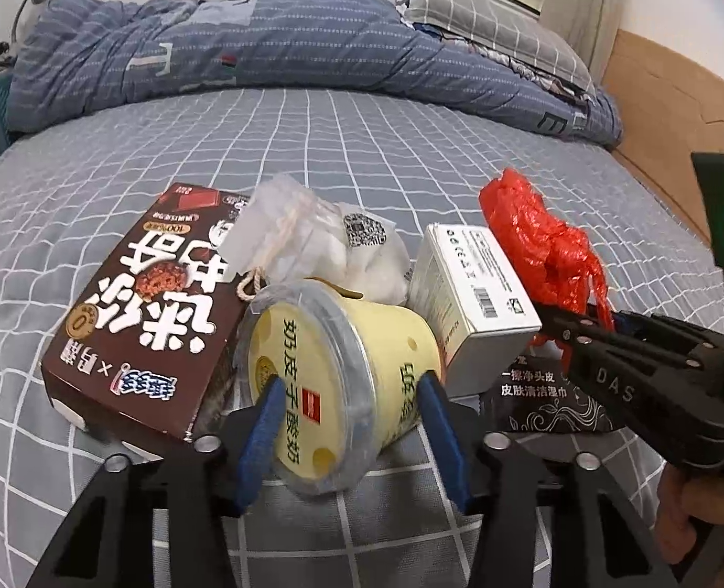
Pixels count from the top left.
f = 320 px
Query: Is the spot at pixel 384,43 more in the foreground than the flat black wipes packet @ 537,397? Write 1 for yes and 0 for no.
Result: 0
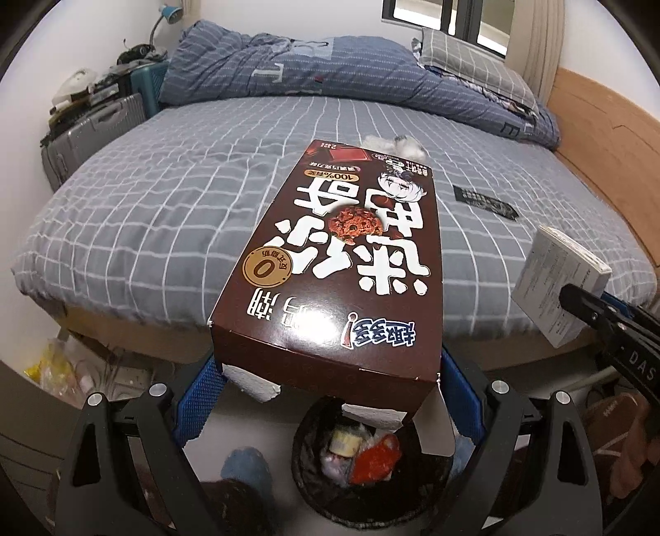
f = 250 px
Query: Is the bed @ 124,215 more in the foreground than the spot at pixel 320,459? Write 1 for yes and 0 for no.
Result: 1
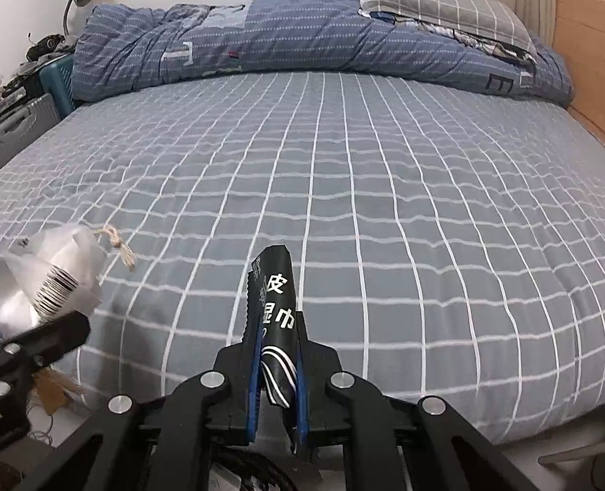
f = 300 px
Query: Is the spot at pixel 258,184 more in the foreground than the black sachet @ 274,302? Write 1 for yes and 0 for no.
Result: 0
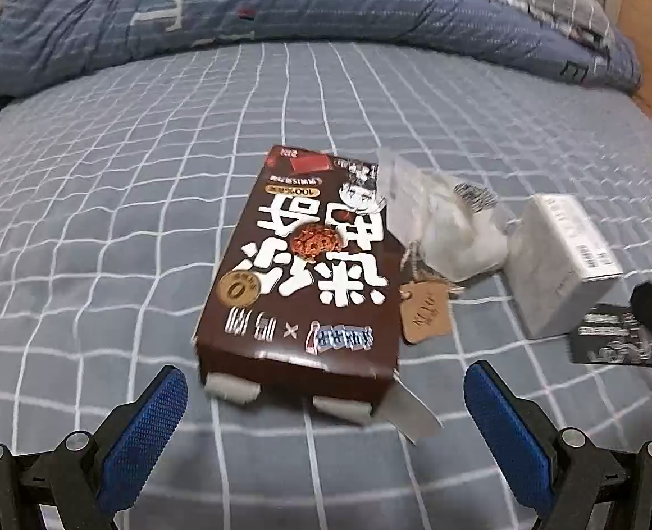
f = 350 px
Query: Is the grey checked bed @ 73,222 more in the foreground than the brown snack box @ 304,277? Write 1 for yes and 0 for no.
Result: 0
